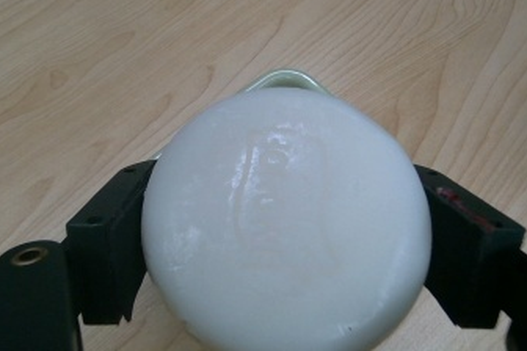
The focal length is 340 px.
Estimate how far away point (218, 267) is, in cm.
6.6
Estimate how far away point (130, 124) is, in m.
0.203
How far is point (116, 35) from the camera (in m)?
0.229
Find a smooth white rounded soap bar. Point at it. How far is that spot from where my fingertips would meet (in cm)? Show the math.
Where the fingertips would meet: at (270, 185), depth ~ 11.4 cm
Smooth white rounded soap bar: at (286, 221), depth ~ 6.7 cm
Forward = object depth - fingertip depth = 6.7 - 11.4 = -4.7 cm
Right of the fingertips ~ -0.1 cm
Down from the fingertips ~ 0.4 cm
Distance = sqrt(forward**2 + right**2 + down**2) = sqrt((-4.7)**2 + (-0.1)**2 + 0.4**2) = 4.7 cm
